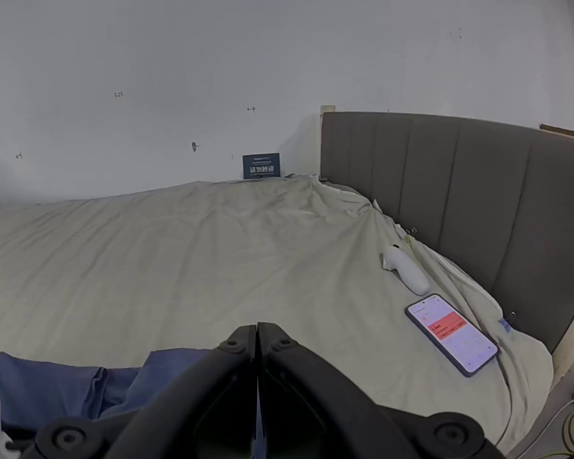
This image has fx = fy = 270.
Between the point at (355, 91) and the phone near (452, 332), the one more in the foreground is the phone near (452, 332).
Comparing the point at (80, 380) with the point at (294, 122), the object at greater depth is the point at (294, 122).
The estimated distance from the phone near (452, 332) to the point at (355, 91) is 121.0 cm.
